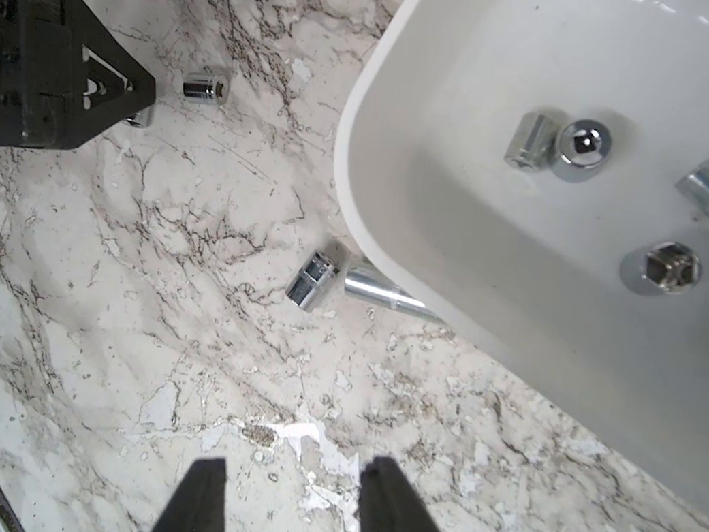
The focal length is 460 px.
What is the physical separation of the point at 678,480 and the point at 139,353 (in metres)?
0.238

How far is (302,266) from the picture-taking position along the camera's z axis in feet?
0.772

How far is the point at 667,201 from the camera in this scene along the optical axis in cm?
20.4

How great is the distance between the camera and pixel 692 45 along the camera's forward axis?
0.203 meters

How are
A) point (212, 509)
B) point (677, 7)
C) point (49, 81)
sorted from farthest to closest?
point (677, 7) → point (49, 81) → point (212, 509)

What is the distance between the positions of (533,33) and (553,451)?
0.552 ft

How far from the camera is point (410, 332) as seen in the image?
224 millimetres

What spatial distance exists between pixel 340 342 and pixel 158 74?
189 mm

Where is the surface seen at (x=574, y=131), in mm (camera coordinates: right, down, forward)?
(84, -51, 194)

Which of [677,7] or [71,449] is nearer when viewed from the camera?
[677,7]

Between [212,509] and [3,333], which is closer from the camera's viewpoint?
[212,509]

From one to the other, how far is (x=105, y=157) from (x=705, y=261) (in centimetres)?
30.6

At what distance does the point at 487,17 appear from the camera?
0.717 feet

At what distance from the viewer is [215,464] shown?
94mm

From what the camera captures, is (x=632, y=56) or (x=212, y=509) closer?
(x=212, y=509)

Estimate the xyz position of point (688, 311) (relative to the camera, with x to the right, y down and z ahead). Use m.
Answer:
(0.123, 0.015, 0.200)

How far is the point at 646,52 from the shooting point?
0.207m

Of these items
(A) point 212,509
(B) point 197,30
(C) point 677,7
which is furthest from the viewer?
(B) point 197,30

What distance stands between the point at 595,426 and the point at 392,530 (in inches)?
3.64

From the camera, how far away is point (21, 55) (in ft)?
0.479

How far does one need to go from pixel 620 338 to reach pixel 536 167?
7.1 centimetres

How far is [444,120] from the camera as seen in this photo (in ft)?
0.738

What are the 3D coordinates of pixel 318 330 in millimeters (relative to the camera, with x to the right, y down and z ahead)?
(-20, 29, 233)
